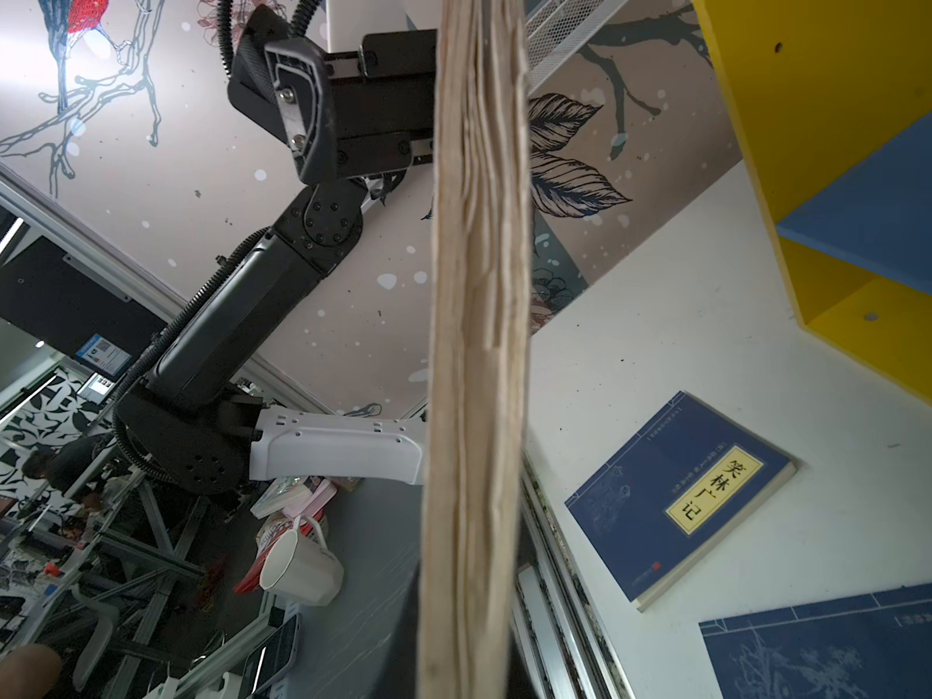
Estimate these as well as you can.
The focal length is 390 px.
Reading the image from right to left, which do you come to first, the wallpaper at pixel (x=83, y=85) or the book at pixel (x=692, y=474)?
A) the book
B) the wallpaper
A)

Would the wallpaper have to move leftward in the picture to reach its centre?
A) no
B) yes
A)

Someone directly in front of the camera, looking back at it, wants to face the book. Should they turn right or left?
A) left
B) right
A)

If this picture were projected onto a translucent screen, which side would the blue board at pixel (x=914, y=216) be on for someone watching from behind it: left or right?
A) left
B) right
A)

